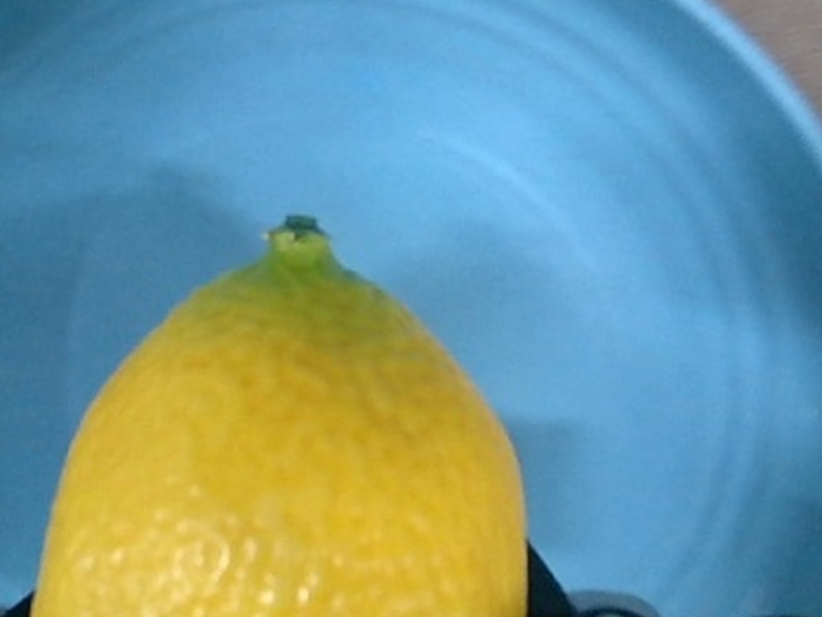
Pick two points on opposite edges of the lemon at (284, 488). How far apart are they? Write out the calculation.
True span: about 5.5 cm
Opposite edges: (60, 488), (519, 488)
Span in the image = 519 - 60 = 459 px
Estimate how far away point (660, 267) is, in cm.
16.1
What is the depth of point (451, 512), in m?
0.099
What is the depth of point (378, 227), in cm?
16.7
